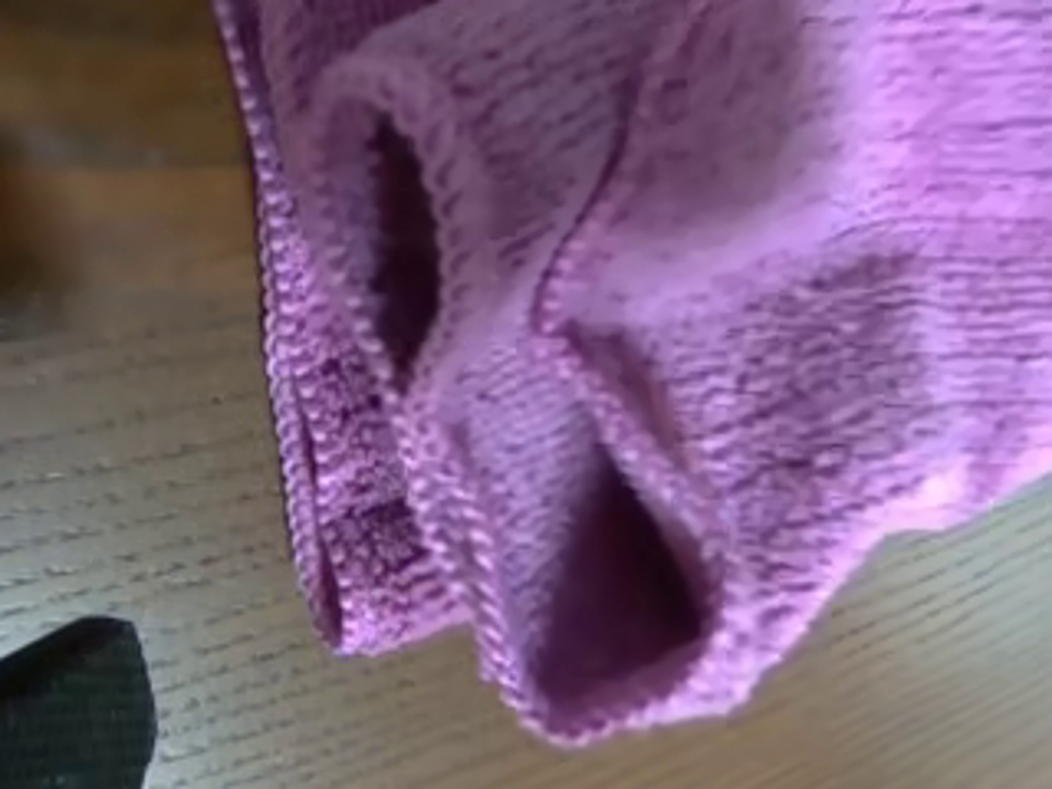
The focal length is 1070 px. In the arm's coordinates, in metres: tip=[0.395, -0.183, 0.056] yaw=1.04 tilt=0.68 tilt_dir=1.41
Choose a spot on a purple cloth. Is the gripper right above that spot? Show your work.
Purple cloth: at (692, 67)
Going straight down, the gripper lands at: (449, 554)
Error right in the picture ≈ 0.028 m
Error up in the picture ≈ 0.053 m
Picture right, in the arm's axes = (cos(yaw), sin(yaw)) = (cos(1.04), sin(1.04)) = (0.506, 0.862)
Picture up, in the arm's axes = (-sin(yaw), cos(yaw)) = (-0.862, 0.506)
Move = error right · picture right + error up · picture up = 0.028 · (0.506, 0.862) + 0.053 · (-0.862, 0.506) = (-0.032, 0.051) m
Goal = tip + move = (0.395, -0.183) + (-0.032, 0.051) = (0.363, -0.132) m
Distance to move = √((-0.032)² + 0.051²) = 0.060 m
Lined up (within 0.02 m)? 0.060 ≥ 0.02, so no
